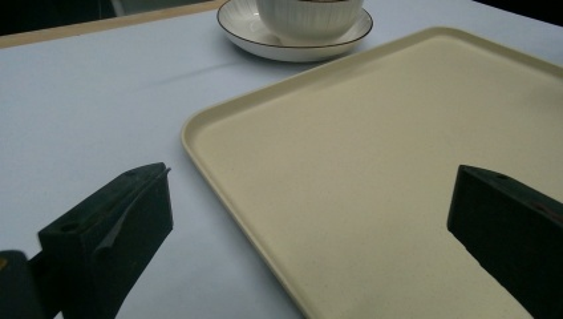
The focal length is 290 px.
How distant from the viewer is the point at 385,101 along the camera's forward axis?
26.8 cm

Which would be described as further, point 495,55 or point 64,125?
point 495,55

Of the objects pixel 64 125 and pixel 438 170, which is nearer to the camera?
pixel 438 170

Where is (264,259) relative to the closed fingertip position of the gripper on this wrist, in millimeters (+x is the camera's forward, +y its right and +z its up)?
(37, -19, -46)

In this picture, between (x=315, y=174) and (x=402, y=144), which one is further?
(x=402, y=144)

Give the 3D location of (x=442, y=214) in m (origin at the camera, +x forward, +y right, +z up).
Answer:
(0.185, 0.105, -0.036)

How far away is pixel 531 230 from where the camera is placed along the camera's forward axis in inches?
2.58

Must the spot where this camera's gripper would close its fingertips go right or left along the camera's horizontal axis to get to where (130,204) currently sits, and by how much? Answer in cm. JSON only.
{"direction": "left", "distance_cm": 4.7}

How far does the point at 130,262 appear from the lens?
6.9 cm

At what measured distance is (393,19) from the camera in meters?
0.418

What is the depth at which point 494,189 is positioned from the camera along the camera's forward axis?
0.245 ft

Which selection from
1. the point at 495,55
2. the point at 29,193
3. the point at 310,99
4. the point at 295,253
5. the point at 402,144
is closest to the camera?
the point at 295,253

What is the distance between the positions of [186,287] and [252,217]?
0.053m

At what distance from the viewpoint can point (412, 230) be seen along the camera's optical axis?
176 millimetres

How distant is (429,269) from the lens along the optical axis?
160mm

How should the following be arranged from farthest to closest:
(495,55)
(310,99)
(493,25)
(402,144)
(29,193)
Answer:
1. (493,25)
2. (495,55)
3. (310,99)
4. (402,144)
5. (29,193)

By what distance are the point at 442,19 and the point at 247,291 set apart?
0.468 m

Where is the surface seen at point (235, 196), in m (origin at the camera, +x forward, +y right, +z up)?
(0.186, -0.029, -0.024)

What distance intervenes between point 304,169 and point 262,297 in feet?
0.295

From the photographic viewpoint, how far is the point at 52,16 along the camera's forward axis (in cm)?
121.6

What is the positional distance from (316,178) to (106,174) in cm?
14.6

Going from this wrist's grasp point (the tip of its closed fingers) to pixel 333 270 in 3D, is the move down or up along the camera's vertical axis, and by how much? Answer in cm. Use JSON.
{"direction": "down", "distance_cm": 5.4}

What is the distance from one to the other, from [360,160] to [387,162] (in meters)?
0.020

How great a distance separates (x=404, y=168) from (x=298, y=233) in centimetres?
9.7

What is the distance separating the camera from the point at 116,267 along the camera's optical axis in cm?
6.4

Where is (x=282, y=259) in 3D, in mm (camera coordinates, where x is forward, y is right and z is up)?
(160, 1, -56)

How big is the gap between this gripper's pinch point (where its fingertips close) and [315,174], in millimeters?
91
